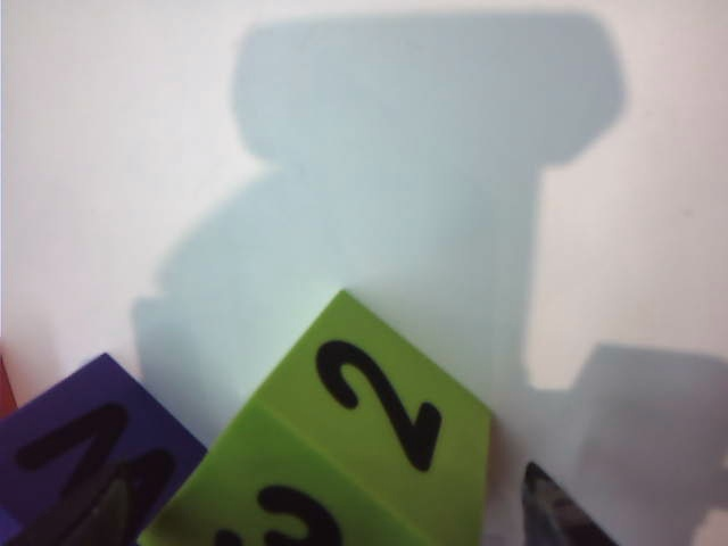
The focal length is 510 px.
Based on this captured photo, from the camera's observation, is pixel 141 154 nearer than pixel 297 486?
No

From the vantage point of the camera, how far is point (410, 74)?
0.352 feet

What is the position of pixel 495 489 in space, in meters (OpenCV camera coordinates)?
(0.032, 0.057, 0.138)

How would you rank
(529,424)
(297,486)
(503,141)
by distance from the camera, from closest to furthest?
(297,486), (503,141), (529,424)

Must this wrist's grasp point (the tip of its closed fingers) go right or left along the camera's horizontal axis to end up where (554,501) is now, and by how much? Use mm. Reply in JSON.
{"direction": "right", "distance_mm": 39}

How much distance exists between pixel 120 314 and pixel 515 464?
0.387 feet

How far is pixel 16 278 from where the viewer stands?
0.515 ft

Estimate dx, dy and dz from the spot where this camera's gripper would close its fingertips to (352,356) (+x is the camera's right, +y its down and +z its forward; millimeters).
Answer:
(5, -21, 14)

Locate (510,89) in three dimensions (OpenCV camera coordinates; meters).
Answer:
(0.027, -0.037, 0.103)

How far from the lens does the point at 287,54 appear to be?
11.2 cm

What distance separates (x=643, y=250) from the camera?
107 mm

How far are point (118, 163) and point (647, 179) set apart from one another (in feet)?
0.41

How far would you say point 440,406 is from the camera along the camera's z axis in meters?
0.12

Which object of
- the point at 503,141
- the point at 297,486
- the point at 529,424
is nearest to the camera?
the point at 297,486

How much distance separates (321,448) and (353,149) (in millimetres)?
65

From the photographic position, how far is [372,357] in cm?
11.4

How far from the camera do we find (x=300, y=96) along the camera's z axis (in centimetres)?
11.5

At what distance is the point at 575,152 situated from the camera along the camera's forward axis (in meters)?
0.10

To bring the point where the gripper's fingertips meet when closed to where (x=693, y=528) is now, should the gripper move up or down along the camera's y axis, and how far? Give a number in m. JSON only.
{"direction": "down", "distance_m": 0.024}

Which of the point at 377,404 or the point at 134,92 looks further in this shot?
the point at 134,92

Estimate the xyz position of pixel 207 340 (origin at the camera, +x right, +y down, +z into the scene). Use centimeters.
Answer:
(-4.7, 1.9, 14.6)

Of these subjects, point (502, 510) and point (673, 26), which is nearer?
point (673, 26)

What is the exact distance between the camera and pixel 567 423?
0.13 m

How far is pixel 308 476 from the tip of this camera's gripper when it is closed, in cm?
1.0

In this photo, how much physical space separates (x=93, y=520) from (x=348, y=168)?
0.08m

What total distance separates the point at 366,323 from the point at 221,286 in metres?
0.04

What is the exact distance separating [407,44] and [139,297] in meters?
0.10
